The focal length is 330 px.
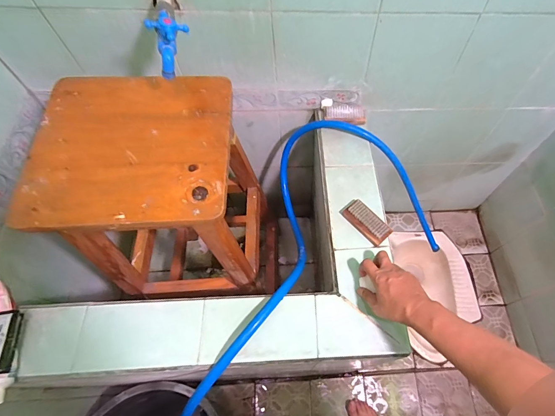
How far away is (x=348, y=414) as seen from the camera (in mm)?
1160

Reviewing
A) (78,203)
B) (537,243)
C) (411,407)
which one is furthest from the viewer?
(411,407)

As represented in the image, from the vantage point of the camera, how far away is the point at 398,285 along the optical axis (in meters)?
0.516

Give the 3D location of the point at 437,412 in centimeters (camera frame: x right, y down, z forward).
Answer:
(59.0, 75.2, 114.1)

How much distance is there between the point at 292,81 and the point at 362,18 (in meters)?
0.202

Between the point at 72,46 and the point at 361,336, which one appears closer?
the point at 361,336

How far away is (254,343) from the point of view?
582 mm

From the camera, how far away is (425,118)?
2.920 ft

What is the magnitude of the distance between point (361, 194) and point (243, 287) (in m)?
0.346

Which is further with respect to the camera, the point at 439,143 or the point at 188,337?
the point at 439,143

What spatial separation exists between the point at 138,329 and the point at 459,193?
123.5 cm

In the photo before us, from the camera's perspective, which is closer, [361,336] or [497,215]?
[361,336]

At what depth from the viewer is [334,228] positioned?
26.56 inches

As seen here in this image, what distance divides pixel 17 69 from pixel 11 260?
399 mm

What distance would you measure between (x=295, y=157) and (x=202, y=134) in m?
0.509

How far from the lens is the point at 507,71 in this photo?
2.390ft

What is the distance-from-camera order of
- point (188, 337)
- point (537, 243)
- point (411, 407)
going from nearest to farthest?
point (188, 337), point (537, 243), point (411, 407)

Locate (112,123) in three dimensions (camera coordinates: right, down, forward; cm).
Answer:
(-26.6, -13.9, 58.2)

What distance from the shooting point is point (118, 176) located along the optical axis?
0.532m

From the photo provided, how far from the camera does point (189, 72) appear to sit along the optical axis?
29.07 inches

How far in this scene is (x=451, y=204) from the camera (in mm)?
1360

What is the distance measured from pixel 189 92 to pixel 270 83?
0.747 ft

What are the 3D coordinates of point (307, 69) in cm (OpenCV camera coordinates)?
(7.1, -31.0, 73.6)
